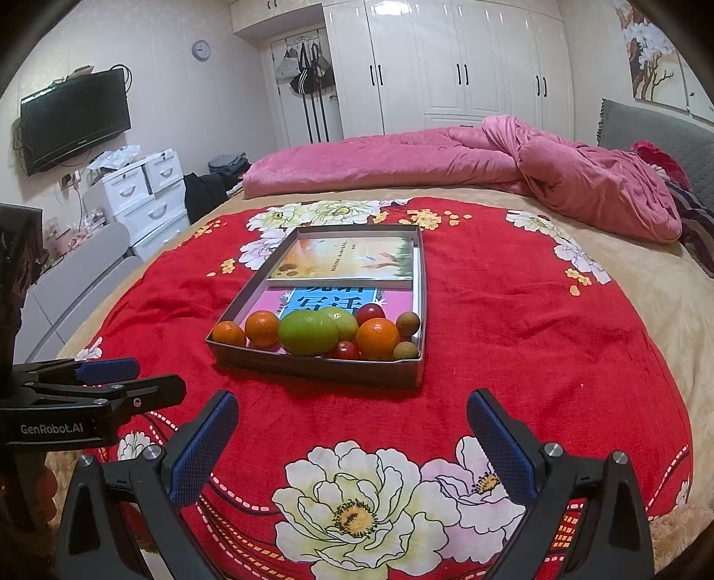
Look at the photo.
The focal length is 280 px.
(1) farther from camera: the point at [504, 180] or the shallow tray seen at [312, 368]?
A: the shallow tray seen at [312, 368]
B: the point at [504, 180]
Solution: B: the point at [504, 180]
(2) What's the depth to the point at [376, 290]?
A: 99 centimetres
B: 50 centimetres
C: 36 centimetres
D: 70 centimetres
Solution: C: 36 centimetres
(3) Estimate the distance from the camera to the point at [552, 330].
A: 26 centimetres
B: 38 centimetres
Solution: A: 26 centimetres
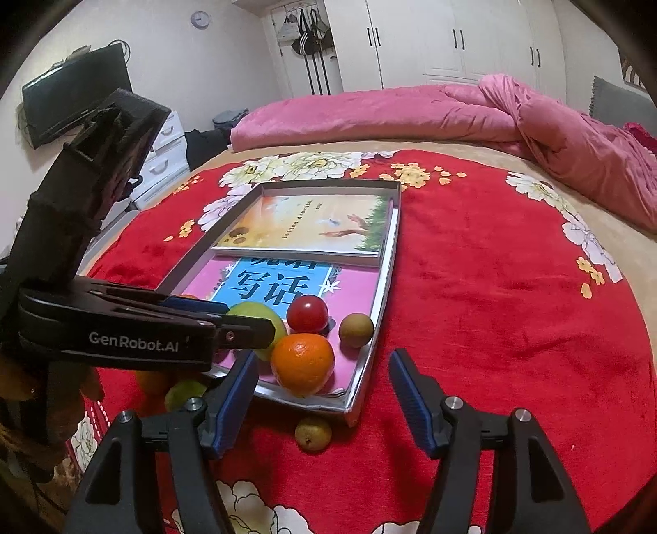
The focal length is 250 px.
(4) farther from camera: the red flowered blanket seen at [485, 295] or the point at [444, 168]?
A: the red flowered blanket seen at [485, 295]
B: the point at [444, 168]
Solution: B: the point at [444, 168]
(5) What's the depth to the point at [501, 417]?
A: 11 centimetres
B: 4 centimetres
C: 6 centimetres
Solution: C: 6 centimetres
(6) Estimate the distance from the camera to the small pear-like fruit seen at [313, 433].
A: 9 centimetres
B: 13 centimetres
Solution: B: 13 centimetres
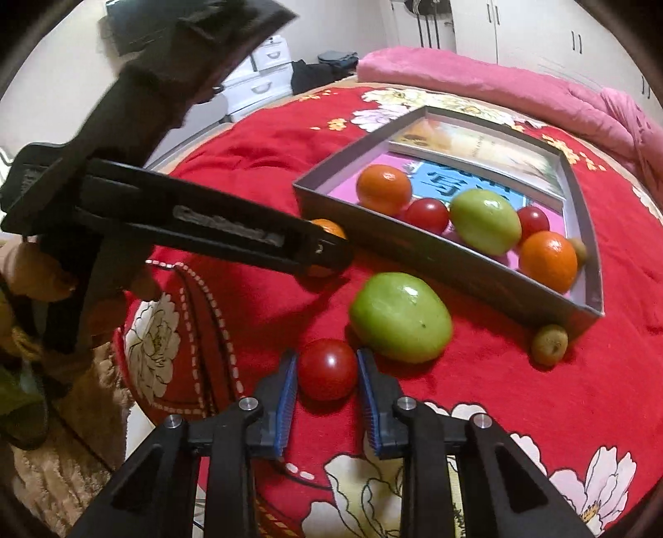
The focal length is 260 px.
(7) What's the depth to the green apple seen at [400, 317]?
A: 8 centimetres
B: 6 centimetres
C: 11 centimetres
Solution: C: 11 centimetres
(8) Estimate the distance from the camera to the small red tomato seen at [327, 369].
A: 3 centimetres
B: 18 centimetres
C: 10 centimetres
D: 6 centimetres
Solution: C: 10 centimetres
